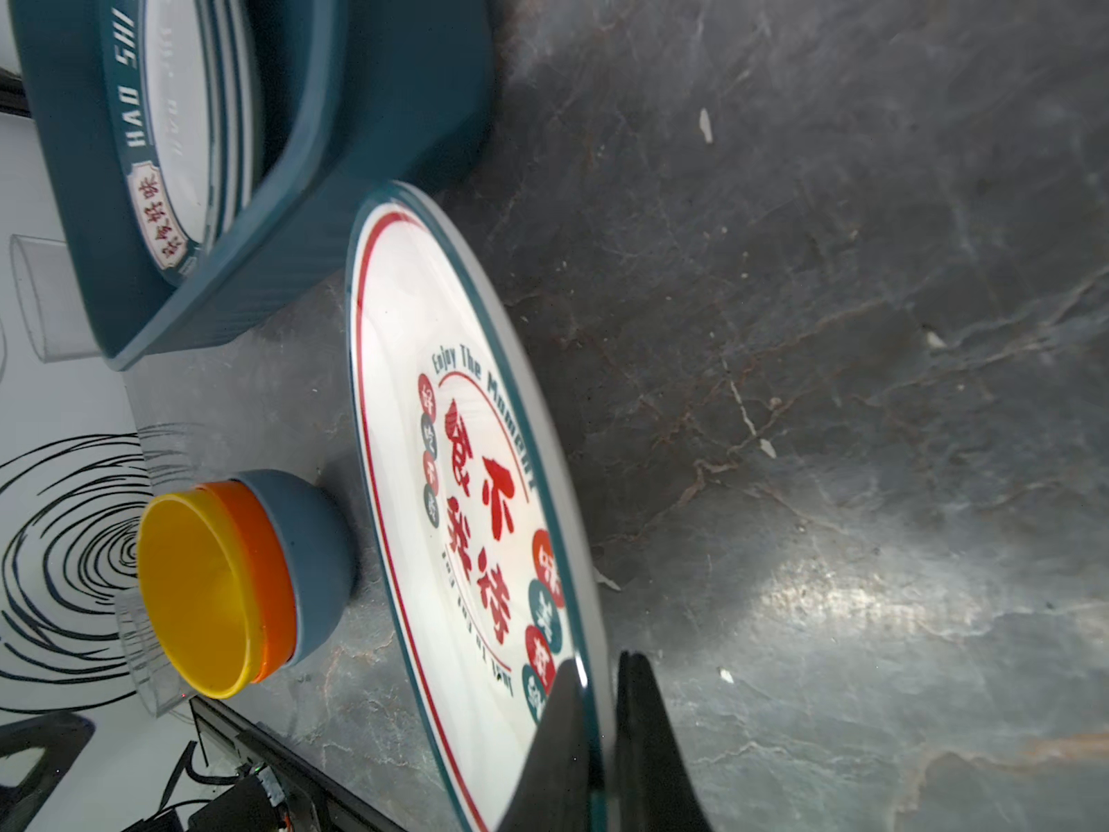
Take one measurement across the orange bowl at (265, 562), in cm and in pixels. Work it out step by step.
True size ≈ 10.2 cm
Opposite edges: (229, 481), (281, 665)
Size in pixels = √((281 − 229)² + (665 − 481)²) = 191 px
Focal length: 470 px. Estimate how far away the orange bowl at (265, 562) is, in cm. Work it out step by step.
Distance from the camera = focal length × true size ÷ size in pixels = 470 × 10.2 ÷ 191 = 25.1 cm
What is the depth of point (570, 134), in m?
0.160
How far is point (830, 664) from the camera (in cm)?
13.8
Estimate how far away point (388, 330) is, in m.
0.180
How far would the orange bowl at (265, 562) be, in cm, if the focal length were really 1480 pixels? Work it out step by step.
Distance from the camera = focal length × true size ÷ size in pixels = 1480 × 10.2 ÷ 191 = 79.0 cm
